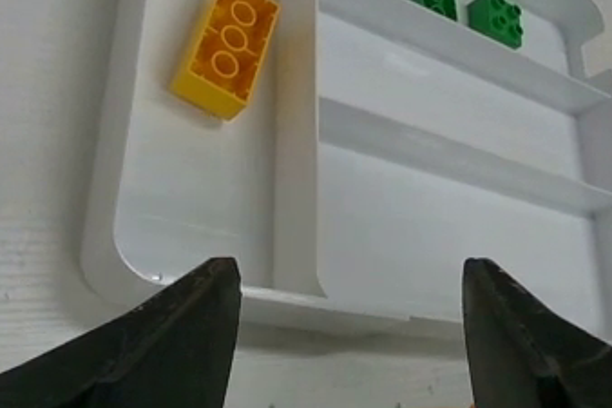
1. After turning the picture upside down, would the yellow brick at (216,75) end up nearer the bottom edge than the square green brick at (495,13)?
No
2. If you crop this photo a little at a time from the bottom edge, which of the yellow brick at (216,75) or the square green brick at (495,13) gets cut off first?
The yellow brick
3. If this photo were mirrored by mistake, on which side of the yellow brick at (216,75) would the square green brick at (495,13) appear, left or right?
Left
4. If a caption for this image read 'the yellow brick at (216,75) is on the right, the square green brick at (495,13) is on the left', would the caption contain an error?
Yes
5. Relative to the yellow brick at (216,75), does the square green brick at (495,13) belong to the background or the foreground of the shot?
The background
